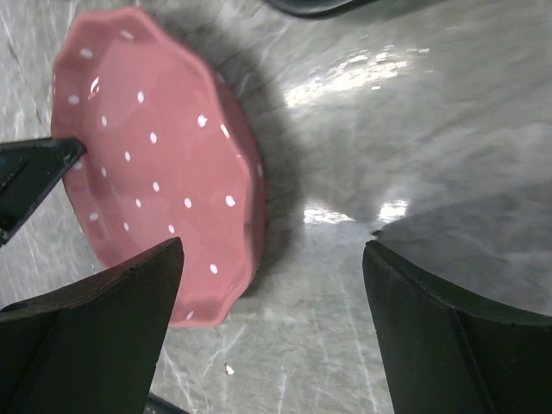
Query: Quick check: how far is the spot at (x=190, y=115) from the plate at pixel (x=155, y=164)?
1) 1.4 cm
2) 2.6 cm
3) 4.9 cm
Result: 3
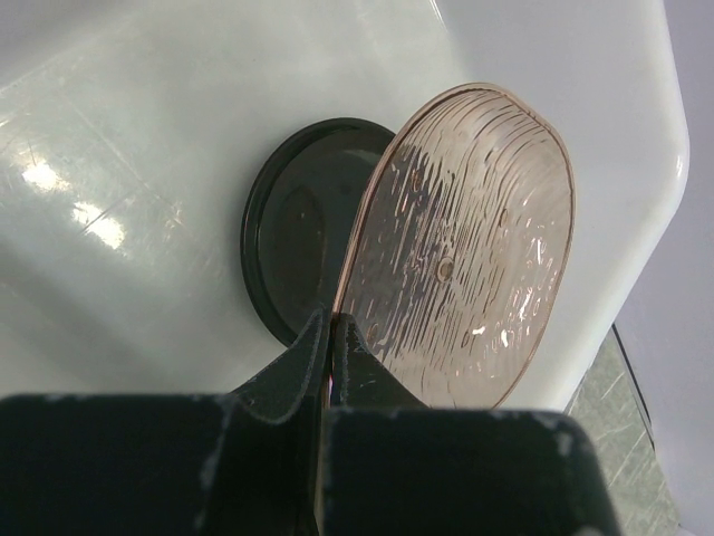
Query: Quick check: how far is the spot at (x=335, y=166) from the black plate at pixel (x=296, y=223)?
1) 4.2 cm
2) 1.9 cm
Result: 1
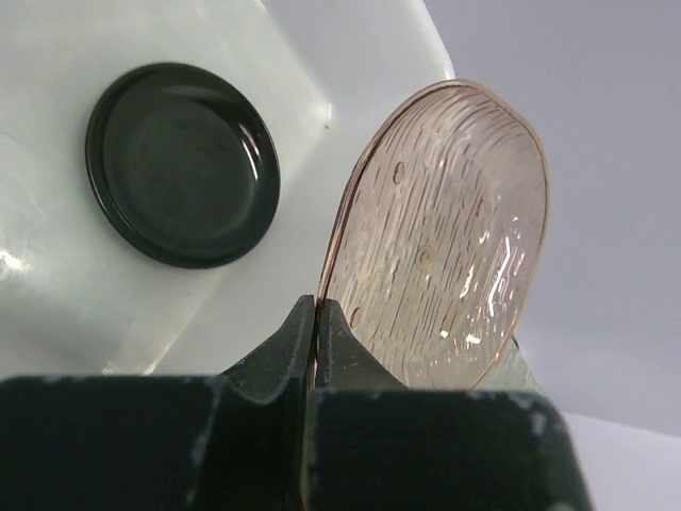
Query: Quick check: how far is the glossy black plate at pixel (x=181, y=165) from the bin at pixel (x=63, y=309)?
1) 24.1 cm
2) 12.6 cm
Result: 2
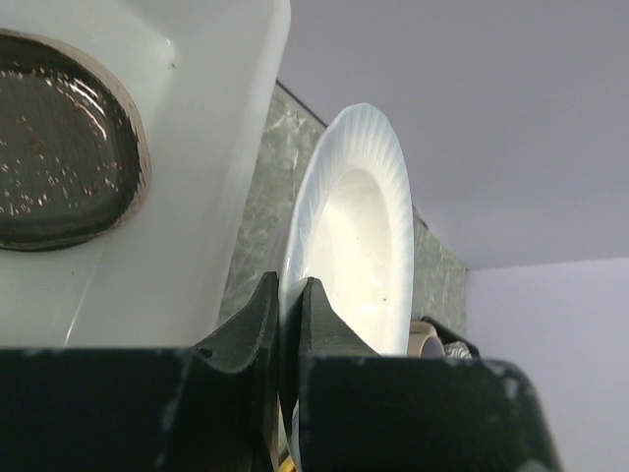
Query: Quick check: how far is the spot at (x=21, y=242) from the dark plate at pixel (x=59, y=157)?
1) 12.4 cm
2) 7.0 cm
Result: 2
